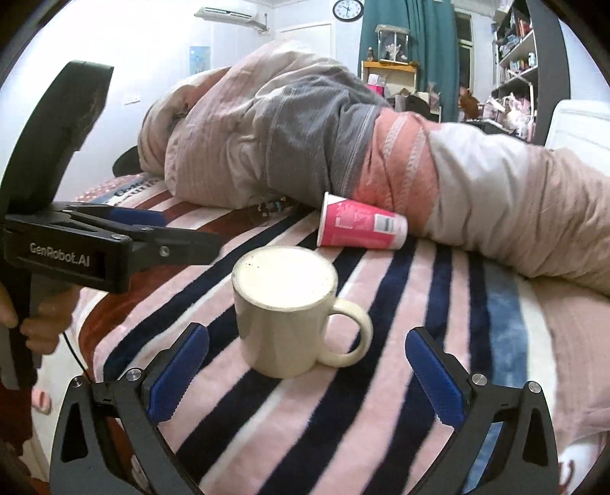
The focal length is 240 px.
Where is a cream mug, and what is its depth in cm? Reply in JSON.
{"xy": [284, 312], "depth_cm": 14.9}
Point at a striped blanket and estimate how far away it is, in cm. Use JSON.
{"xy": [381, 419], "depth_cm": 15.5}
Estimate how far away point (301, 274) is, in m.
0.177
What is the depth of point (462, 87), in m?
1.732
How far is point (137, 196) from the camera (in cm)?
55.6
